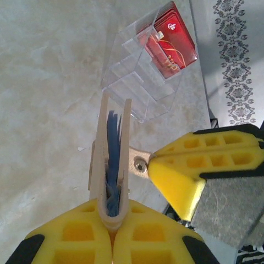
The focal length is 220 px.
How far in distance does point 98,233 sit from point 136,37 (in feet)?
0.885

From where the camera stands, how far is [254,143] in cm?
12.9

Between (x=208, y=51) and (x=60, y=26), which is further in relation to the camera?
(x=208, y=51)

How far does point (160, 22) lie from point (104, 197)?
0.856ft

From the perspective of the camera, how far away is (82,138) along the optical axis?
0.800ft

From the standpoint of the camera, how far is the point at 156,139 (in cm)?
39.1

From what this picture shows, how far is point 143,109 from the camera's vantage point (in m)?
0.354

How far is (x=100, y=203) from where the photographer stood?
0.072m

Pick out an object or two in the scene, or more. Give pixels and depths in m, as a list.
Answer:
- red credit card [172, 41]: 0.296 m

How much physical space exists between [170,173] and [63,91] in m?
0.152

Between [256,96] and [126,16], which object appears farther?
[256,96]

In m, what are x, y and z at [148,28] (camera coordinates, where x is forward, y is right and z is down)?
(0.275, 0.021, -0.130)

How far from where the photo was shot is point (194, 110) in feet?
1.832

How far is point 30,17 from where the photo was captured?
0.639 feet

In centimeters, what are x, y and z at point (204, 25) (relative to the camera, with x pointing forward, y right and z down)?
(63.3, 20.4, -30.1)

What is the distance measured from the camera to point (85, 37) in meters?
0.254

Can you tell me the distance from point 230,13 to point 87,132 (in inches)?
21.93

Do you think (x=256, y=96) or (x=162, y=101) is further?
(x=256, y=96)
